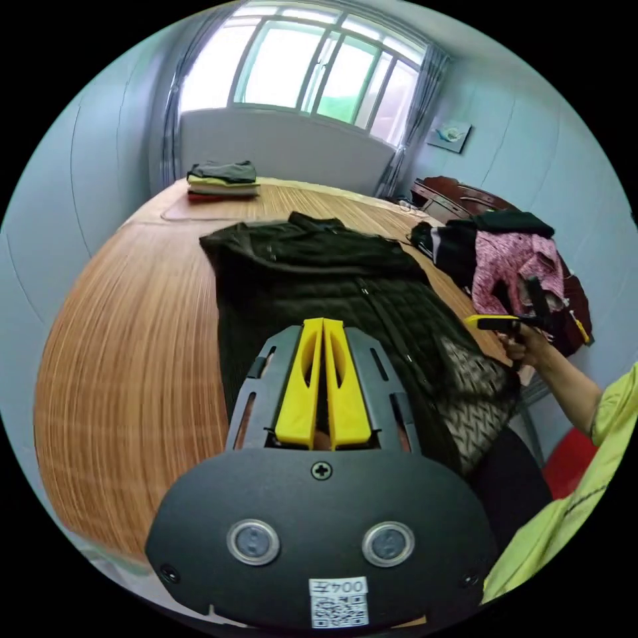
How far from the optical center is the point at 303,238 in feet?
1.384

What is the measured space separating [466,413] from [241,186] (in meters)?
0.928

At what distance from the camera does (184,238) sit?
1.140ft

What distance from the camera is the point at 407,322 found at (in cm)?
33.8

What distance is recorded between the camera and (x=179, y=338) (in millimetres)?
209

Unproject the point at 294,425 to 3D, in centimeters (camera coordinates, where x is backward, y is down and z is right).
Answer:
(-6.4, 3.8, -1.0)

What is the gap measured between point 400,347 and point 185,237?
1.703 feet

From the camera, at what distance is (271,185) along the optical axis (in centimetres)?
82.8

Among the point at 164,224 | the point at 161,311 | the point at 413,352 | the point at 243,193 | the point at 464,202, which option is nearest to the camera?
the point at 161,311

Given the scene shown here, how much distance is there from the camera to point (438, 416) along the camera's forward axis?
224mm

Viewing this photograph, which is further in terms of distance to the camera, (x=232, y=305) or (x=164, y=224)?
(x=164, y=224)

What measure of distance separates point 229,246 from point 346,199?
973 millimetres

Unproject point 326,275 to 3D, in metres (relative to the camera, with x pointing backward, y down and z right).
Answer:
(-0.359, -0.096, 0.011)

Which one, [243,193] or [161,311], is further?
[243,193]

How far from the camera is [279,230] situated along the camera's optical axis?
0.416 meters

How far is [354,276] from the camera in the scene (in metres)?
0.385

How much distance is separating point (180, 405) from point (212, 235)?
0.355m

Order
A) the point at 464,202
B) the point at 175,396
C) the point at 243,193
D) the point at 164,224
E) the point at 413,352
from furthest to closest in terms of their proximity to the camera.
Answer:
the point at 464,202 > the point at 243,193 > the point at 164,224 > the point at 413,352 > the point at 175,396

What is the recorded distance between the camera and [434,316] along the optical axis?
385 mm

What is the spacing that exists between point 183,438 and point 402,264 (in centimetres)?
55.0

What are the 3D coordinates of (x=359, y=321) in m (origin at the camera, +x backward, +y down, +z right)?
(-0.303, -0.005, 0.062)

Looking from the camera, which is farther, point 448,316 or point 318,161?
point 318,161

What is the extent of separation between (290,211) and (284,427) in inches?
27.01
